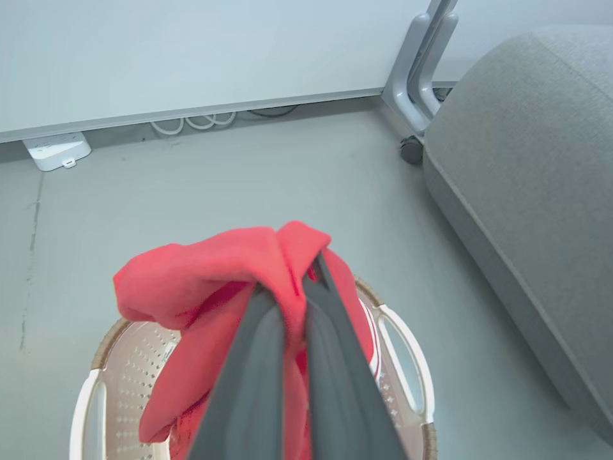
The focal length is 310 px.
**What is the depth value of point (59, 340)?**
About 40.7 centimetres.

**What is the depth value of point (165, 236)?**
About 51.3 centimetres.

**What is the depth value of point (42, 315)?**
About 41.9 centimetres.

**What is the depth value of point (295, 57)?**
About 56.8 centimetres.

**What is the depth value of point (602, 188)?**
About 32.5 centimetres.

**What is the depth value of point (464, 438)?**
About 42.8 centimetres.

